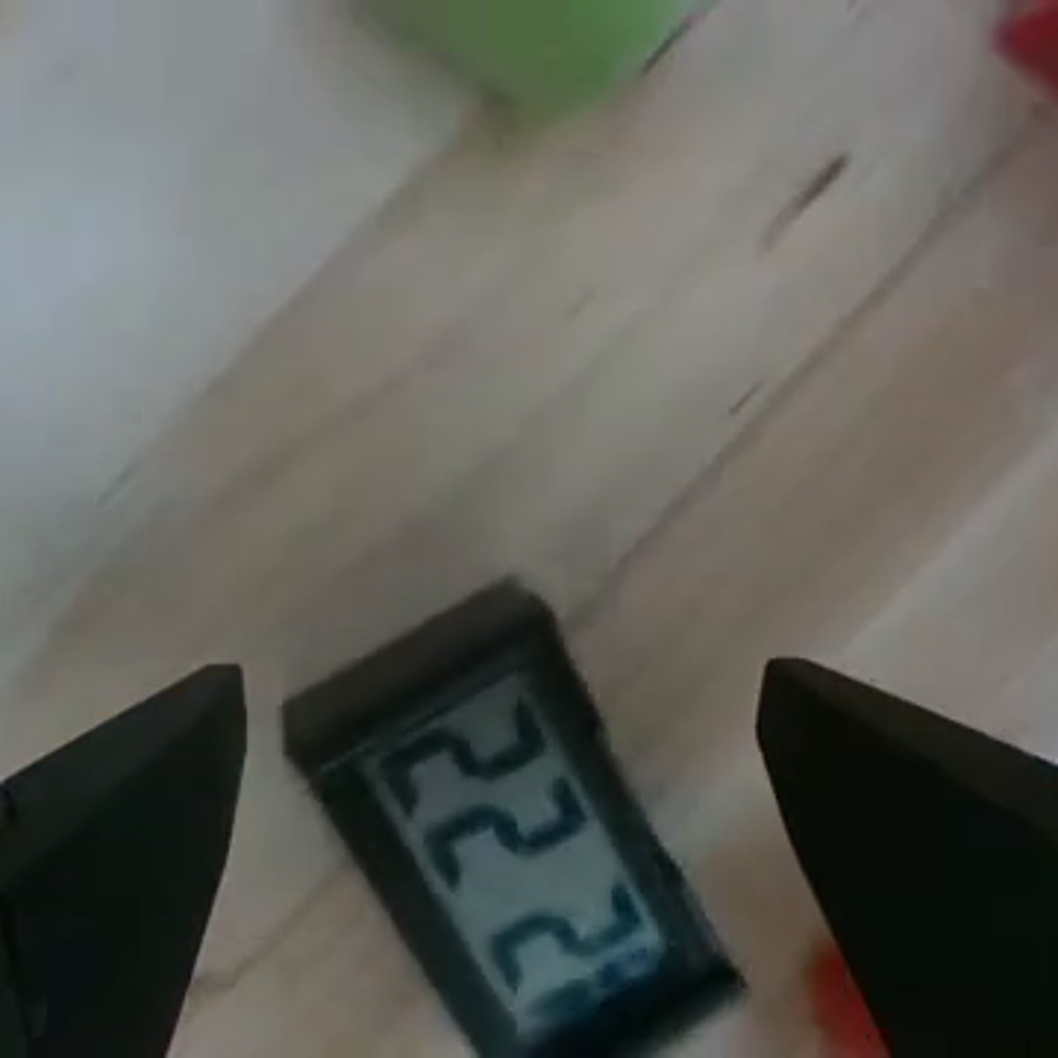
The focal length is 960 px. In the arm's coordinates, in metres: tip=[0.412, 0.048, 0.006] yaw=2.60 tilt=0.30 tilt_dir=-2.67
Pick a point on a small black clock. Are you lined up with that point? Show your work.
Small black clock: at (512, 853)
Where the gripper would land: (505, 692)
Offset right in the picture ≈ 0.002 m
Offset up in the picture ≈ -0.021 m
Picture right, in the arm's axes = (cos(yaw), sin(yaw)) = (cos(2.60), sin(2.60)) = (-0.857, 0.516)
Picture up, in the arm's axes = (-sin(yaw), cos(yaw)) = (-0.516, -0.857)
Move = offset right × picture right + offset up × picture up = 0.002 × (-0.857, 0.516) + (-0.021) × (-0.516, -0.857) = (0.009, 0.019) m
Goal = tip + move = (0.412, 0.048) + (0.009, 0.019) = (0.421, 0.067) m
Length of the move = √(0.009² + 0.019²) = 0.021 m
Lined up (within 0.02 m)? 0.021 ≥ 0.02, so no
